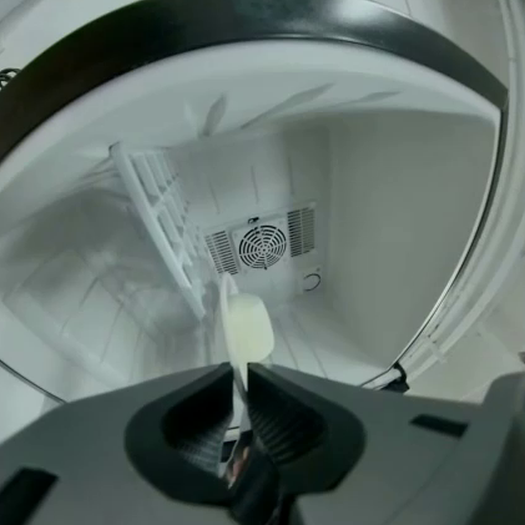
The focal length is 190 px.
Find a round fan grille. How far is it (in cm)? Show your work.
Pixel: (263, 243)
Endpoints: (245, 264), (279, 229)
Size in the image = √((279 − 245)² + (264 − 229)²) = 49 px
Actual size ≈ 7.9 cm
Distance from the camera = focal length × actual size ÷ size in the image = 190 × 7.9 ÷ 49 = 30.6 cm
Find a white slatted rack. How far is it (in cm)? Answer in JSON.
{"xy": [150, 180], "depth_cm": 9.7}
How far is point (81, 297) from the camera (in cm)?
19.2
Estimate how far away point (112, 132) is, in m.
0.049
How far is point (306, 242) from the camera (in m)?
0.319
